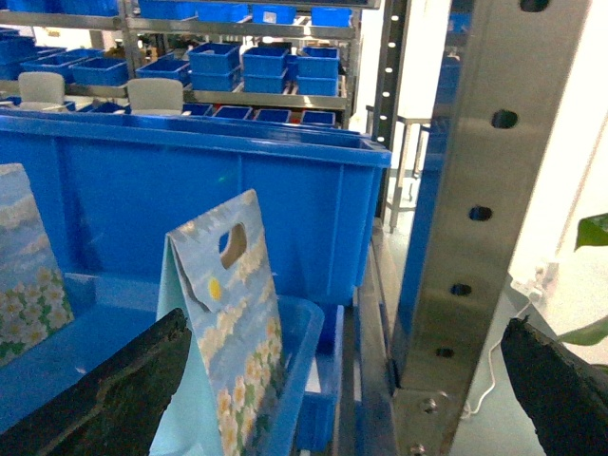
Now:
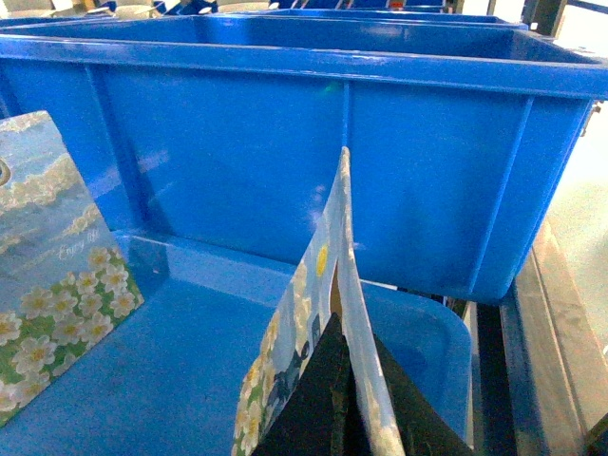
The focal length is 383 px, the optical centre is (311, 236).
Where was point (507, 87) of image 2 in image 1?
[329, 160]
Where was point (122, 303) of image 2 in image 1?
[56, 316]
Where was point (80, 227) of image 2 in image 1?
[33, 250]
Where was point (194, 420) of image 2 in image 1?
hidden
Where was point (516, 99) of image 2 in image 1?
[337, 167]
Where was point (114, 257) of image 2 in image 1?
[55, 278]
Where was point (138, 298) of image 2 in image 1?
[69, 315]
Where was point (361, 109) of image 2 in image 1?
[248, 172]
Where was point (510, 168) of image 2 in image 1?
[338, 207]
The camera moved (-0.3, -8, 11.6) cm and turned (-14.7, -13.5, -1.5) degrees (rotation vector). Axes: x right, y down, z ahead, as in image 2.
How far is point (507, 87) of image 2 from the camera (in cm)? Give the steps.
Same point in image 1: (329, 160)
Lens distortion: small
With the camera's turn undone = (329, 160) rotated by (14.7, 13.5, 1.5) degrees = (433, 45)
Disparity in x = 433 - 507 = -74 px
Pixels from centre = 433 - 311 = 122 px
Depth = (focal length × move right - pixels from centre × move ahead) / disparity = (383 × (-0.3) - 122 × 11.6) / (-74) = (-114.9 - 1415.2) / (-74) = -1530.1 / (-74) = 20.7 cm
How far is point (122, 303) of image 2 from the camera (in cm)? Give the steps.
Same point in image 1: (56, 316)
Lens distortion: small
With the camera's turn undone = (56, 316) rotated by (14.7, 13.5, 1.5) degrees = (173, 208)
Disparity in y = 208 - 303 = -95 px
Pixels from centre = 208 - 236 = -28 px
Depth = (focal length × move down - pixels from centre × move ahead) / disparity = (383 × (-8) - (-28) × 11.6) / (-95) = (-3064 - (-324.8)) / (-95) = -2739.2 / (-95) = 28.8 cm
